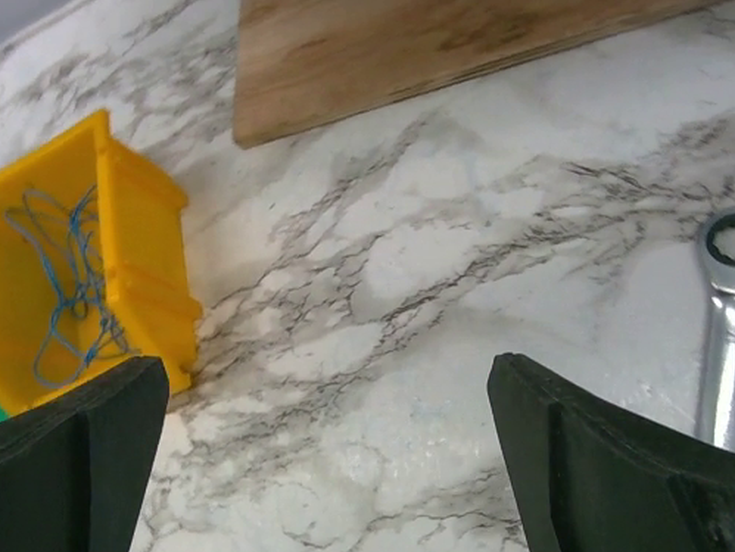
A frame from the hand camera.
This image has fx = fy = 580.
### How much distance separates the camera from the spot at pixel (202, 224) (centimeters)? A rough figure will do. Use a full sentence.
The range from the camera to the spot at pixel (202, 224) is 40 cm.

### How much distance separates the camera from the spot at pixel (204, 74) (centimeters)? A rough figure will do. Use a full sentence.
The range from the camera to the spot at pixel (204, 74) is 46 cm.

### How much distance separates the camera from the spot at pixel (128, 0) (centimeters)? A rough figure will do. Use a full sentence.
The range from the camera to the spot at pixel (128, 0) is 54 cm.

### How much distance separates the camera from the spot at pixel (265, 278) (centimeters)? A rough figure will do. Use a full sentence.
The range from the camera to the spot at pixel (265, 278) is 37 cm.

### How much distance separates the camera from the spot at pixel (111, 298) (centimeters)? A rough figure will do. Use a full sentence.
The range from the camera to the spot at pixel (111, 298) is 31 cm.

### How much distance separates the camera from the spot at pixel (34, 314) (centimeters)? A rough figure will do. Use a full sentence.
The range from the camera to the spot at pixel (34, 314) is 39 cm.

